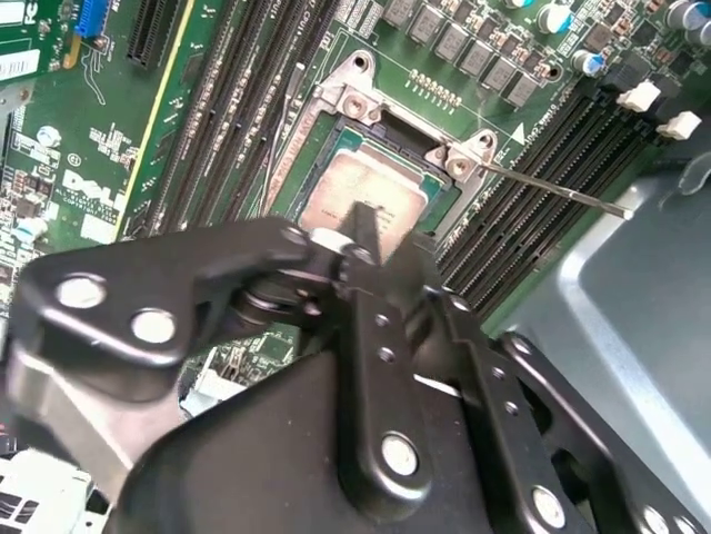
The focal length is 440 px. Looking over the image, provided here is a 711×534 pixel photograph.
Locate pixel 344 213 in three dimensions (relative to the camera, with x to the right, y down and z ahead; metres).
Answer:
(-0.004, -0.021, 0.178)

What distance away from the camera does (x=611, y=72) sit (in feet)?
0.47

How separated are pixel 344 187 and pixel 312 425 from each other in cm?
11.9

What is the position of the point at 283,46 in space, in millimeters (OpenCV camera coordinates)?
(-24, -76, 152)

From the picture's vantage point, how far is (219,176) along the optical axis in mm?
176

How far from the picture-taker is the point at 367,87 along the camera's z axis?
0.16 m

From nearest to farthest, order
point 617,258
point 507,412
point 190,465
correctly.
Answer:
point 190,465 < point 507,412 < point 617,258

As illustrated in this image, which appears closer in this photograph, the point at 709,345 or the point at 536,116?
the point at 709,345

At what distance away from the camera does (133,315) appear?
6.6 cm

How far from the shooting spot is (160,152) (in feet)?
0.51

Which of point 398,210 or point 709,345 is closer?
point 709,345

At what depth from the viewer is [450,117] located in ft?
0.54

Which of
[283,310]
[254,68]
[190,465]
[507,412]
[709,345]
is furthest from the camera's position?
[254,68]

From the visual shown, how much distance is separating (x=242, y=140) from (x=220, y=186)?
0.02m

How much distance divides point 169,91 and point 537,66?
0.410 feet

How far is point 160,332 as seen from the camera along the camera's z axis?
0.07 m

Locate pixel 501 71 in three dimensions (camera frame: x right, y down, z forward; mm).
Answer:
(51, -66, 150)

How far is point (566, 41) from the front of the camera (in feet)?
0.49

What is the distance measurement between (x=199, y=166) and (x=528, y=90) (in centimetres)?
12.6

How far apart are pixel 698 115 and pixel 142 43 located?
0.20 metres

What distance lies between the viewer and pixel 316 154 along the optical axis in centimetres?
17.2

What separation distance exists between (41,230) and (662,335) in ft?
0.81

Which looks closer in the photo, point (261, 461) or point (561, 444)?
point (261, 461)
